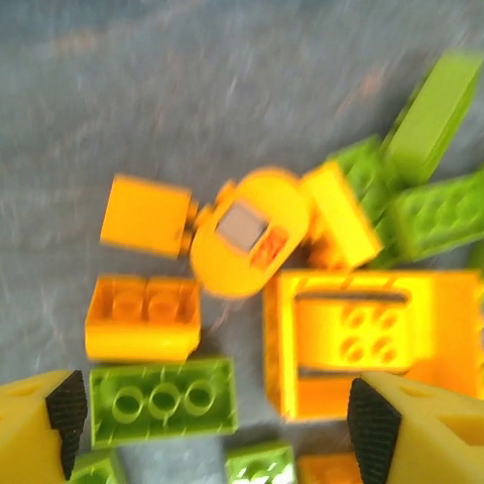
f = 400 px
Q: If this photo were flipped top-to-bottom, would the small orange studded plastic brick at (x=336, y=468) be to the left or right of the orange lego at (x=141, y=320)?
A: right
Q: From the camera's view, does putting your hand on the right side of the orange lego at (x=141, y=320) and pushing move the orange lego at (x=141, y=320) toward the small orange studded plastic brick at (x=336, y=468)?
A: no
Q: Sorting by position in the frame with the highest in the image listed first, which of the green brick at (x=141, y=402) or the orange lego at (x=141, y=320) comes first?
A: the orange lego
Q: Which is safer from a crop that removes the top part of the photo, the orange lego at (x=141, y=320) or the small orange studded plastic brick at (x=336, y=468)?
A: the small orange studded plastic brick
